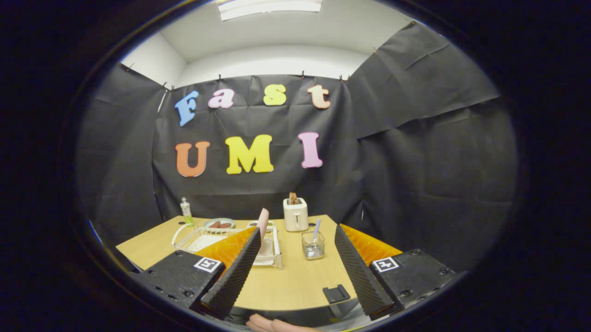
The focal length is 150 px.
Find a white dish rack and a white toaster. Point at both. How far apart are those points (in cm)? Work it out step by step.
White dish rack: pixel (198, 237), depth ≈ 53.5 cm
White toaster: pixel (295, 214), depth ≈ 74.1 cm
Gap across the image ≈ 49.7 cm
Depth gap = 74.1 - 53.5 = 20.6 cm
Total distance = sqrt(gap across the image^2 + depth gap^2) = sqrt(49.7^2 + 20.6^2) = 53.8 cm
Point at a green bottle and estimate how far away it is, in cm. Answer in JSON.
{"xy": [186, 212], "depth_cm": 67.8}
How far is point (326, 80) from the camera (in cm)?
118.4
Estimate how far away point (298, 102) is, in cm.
113.3
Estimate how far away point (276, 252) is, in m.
0.405
